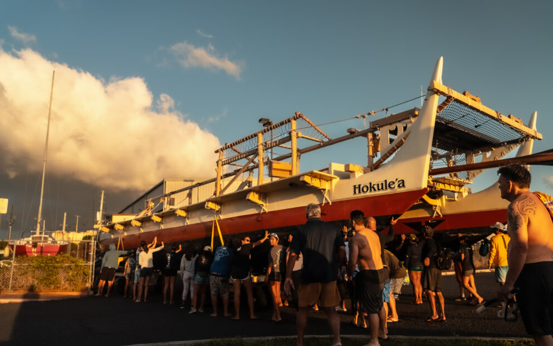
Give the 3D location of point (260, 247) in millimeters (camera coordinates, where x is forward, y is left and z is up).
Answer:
(8715, 361, -1645)

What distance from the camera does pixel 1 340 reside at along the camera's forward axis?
584 centimetres

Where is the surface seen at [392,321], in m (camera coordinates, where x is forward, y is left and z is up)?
(6.70, -1.99, -2.55)

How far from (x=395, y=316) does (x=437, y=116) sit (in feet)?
16.7

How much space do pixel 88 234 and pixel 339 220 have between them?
152 feet

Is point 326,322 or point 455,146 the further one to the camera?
point 455,146

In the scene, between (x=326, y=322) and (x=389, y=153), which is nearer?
(x=326, y=322)

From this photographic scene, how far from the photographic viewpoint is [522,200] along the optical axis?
10.1 feet

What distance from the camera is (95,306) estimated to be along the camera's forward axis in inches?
391

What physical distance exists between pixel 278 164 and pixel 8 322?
23.6 ft

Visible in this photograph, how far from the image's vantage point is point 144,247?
10.6 metres

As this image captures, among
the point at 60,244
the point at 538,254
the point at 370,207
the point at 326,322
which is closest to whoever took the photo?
the point at 538,254

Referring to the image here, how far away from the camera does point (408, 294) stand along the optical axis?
11.6 m

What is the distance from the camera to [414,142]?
8778 millimetres

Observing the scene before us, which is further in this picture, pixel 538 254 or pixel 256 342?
pixel 256 342

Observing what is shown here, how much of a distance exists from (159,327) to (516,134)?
1053 centimetres

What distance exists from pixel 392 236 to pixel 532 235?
4.80 metres

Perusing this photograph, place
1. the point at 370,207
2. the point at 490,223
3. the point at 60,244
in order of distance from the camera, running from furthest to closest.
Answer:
1. the point at 60,244
2. the point at 490,223
3. the point at 370,207

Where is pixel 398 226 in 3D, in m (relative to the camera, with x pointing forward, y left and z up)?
(12.69, -3.98, -1.74)

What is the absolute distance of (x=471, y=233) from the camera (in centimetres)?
1166

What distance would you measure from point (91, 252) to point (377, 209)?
9567 millimetres

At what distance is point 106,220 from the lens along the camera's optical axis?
2701 centimetres

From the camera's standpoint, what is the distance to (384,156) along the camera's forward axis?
33.4 feet
